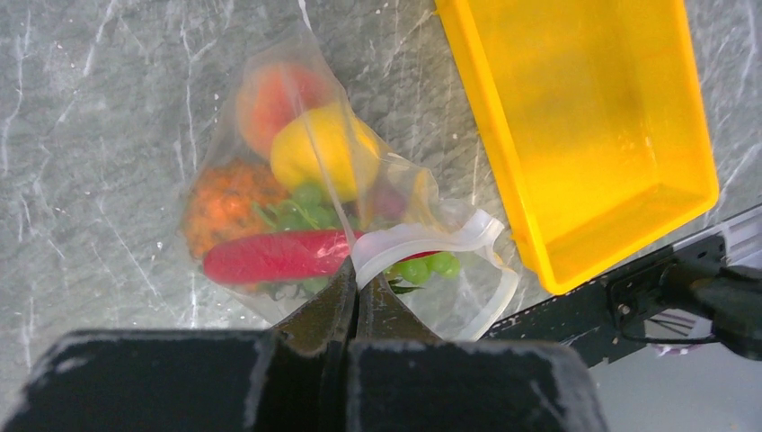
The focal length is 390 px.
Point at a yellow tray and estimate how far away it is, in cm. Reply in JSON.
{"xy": [578, 67], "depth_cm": 44.1}
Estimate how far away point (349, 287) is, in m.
0.109
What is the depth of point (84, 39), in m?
0.315
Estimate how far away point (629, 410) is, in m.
0.539
